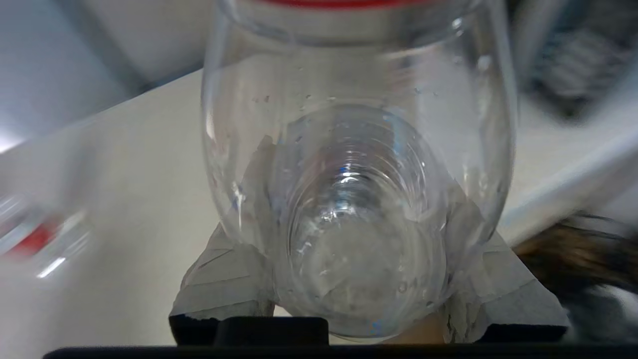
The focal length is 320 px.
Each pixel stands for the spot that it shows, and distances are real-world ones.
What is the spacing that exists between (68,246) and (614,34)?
32.10 inches

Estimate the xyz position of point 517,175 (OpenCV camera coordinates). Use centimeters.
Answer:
(31.0, -1.0, 50.4)

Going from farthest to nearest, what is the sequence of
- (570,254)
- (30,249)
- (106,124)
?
(570,254) → (106,124) → (30,249)

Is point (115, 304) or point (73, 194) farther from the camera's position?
point (73, 194)

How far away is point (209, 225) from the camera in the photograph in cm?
51.6

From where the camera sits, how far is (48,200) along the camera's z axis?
585 millimetres

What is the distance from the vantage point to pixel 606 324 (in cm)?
82.1

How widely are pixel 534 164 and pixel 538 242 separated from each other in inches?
22.56

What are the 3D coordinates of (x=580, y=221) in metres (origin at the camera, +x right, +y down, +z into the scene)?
(0.773, 0.118, 0.947)

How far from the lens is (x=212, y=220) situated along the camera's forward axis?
519 millimetres

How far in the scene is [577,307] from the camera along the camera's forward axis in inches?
33.72

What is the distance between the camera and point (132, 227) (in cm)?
53.3

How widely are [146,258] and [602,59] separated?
708 millimetres

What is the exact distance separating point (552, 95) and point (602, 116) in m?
0.108

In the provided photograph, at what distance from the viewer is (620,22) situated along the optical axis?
1.252ft

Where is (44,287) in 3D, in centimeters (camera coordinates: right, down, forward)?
(-42.9, 16.5, 49.6)

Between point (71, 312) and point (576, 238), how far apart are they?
1217 millimetres

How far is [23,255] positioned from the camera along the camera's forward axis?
0.451m

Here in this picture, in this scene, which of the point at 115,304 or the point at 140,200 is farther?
the point at 140,200

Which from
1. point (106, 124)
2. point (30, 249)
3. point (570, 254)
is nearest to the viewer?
point (30, 249)

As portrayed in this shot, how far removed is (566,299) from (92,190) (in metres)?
1.162

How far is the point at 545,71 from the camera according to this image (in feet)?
1.619

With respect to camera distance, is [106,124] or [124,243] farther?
[106,124]
